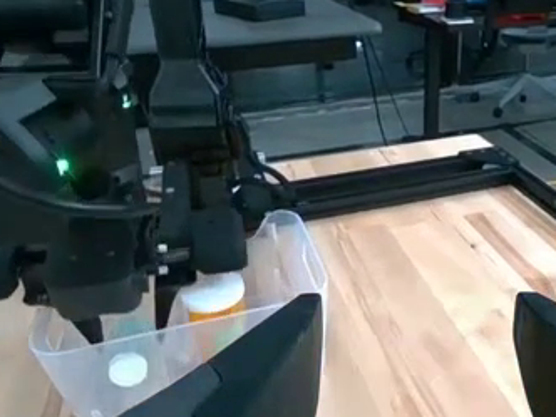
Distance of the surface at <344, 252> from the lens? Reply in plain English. Around 0.555 m.
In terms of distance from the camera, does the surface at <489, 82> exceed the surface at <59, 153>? Yep
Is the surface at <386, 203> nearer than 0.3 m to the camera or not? Nope
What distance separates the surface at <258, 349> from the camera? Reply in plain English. I'd estimate 0.080 m.
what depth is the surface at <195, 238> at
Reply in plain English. Looks like 0.365 m.
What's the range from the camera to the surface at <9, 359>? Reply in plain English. It's about 0.476 m away.
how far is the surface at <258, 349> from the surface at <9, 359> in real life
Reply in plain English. Around 0.460 m.
